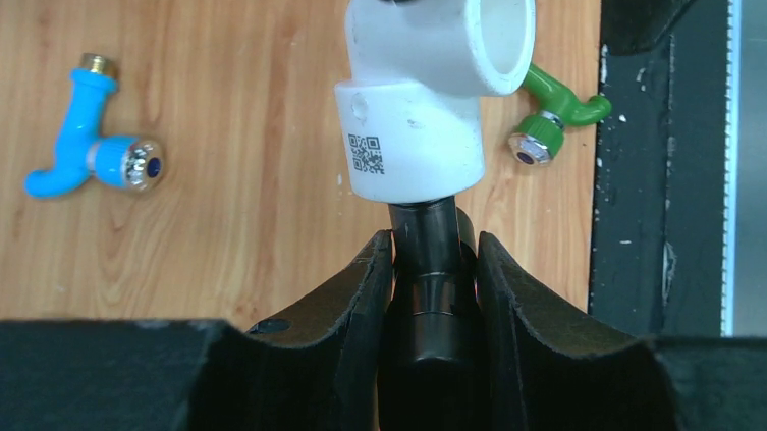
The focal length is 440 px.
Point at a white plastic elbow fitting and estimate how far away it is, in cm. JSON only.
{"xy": [442, 46], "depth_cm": 8.8}
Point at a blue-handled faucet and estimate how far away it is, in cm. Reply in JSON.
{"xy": [121, 158], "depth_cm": 29.6}
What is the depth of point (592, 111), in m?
0.359
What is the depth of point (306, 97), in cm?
35.0
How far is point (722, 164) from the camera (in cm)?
38.4
